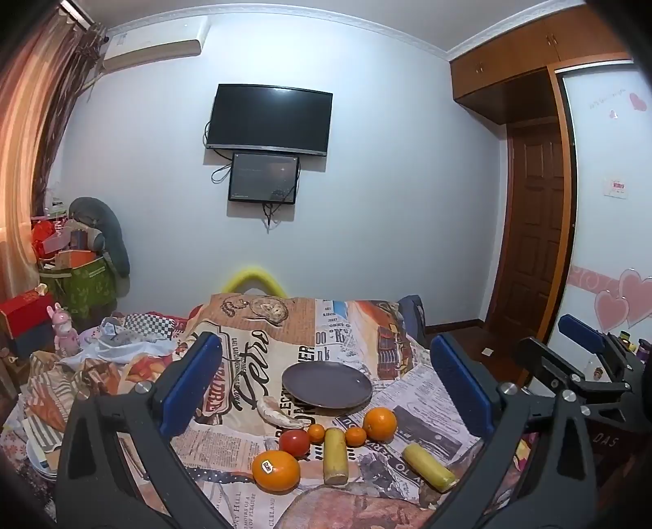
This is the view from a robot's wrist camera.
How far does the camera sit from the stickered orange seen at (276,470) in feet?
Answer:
0.8
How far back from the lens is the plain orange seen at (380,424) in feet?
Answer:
1.1
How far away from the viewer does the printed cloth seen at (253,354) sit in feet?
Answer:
1.8
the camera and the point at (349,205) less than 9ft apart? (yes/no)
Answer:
yes
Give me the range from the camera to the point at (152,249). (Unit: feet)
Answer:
4.3
